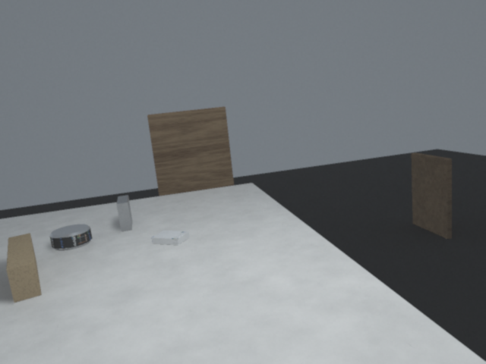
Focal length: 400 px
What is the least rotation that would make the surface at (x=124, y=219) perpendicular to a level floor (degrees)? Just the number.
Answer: 0
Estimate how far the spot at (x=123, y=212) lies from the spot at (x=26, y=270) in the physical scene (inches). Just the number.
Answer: 12.9
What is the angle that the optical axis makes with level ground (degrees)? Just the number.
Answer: 11
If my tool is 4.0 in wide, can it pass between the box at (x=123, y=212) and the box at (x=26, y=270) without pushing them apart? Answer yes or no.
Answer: Yes.
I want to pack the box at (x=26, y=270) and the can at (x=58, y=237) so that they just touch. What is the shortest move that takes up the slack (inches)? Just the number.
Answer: 1.8
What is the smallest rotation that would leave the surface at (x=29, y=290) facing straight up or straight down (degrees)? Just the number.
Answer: 90
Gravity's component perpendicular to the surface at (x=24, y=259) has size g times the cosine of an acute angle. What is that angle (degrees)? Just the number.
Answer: 0
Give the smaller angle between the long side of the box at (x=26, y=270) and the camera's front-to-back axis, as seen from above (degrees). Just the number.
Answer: 28
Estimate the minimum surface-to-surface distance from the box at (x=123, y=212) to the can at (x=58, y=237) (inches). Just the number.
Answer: 2.6
